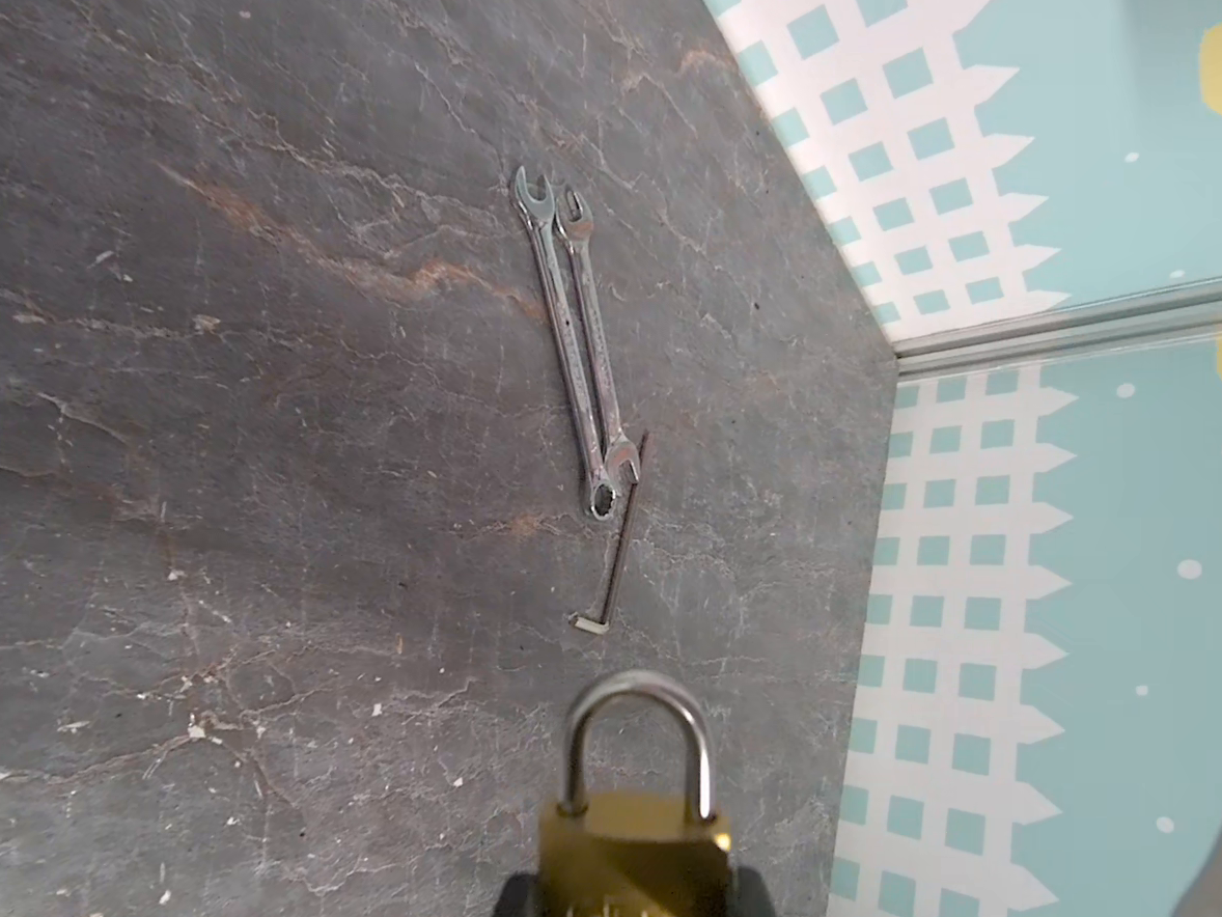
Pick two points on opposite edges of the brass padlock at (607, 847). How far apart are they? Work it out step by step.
Actual size ≈ 2.4 cm
Opposite edges: (540, 846), (729, 850)
Apparent size = √((729 − 540)² + (850 − 846)²) = 189 px
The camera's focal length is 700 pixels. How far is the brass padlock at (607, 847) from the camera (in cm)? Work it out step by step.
Distance = focal length × actual size ÷ apparent size = 700 × 2.4 ÷ 189 = 8.9 cm
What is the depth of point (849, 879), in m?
0.623
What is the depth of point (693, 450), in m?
0.450
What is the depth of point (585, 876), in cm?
8.8
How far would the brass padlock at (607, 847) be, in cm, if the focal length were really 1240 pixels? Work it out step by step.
Distance = focal length × actual size ÷ apparent size = 1240 × 2.4 ÷ 189 = 15.7 cm
